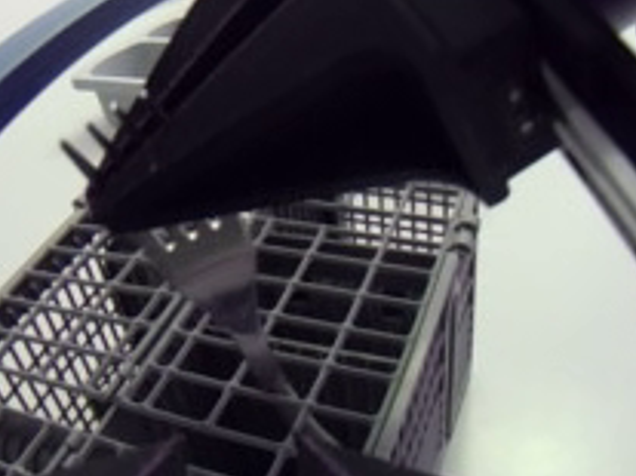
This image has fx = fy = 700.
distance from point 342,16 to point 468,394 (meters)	0.248
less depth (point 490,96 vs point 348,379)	point 490,96
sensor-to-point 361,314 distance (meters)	0.201
